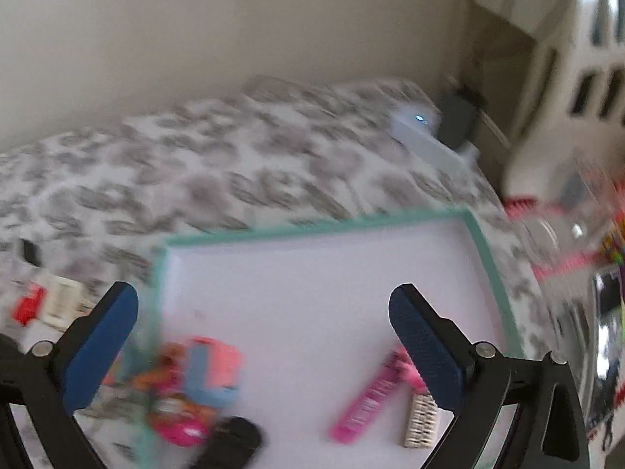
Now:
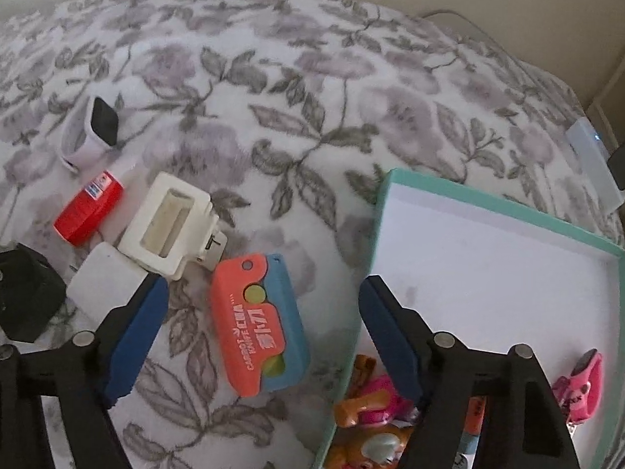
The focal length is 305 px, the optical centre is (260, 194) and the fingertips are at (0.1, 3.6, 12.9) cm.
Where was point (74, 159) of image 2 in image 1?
[19, 279]
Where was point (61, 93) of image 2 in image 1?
[3, 236]
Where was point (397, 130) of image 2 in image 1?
[195, 207]
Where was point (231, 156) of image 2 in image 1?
[93, 258]
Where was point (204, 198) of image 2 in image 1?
[78, 285]
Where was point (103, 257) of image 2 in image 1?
[36, 327]
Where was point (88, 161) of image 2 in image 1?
[25, 278]
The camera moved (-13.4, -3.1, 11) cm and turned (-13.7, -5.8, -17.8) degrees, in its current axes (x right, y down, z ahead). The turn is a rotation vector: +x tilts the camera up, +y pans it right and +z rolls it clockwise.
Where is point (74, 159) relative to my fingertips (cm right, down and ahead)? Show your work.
Same point in image 1: (19, 279)
Lens distortion: too large to triangulate
Estimated depth ~ 19.2 cm
Right of the camera ~ -13.7 cm
Down from the camera ~ -2.6 cm
From the fingertips = (right, down, depth) - fingertips = (-13.7, -2.6, 19.2) - (0.1, 3.6, 12.9) = (-13.8, -6.2, 6.3) cm
If I closed now, would that point be between the fingertips? no
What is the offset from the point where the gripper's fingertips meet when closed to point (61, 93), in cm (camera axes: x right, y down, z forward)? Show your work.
Same point in image 1: (3, 236)
Lens distortion: too large to triangulate
Estimated depth ~ 23.6 cm
Right of the camera ~ -19.3 cm
Down from the camera ~ -9.8 cm
From the fingertips = (right, down, depth) - fingertips = (-19.3, -9.8, 23.6) - (0.1, 3.6, 12.9) = (-19.4, -13.4, 10.7) cm
If I closed now, would that point be between the fingertips? no
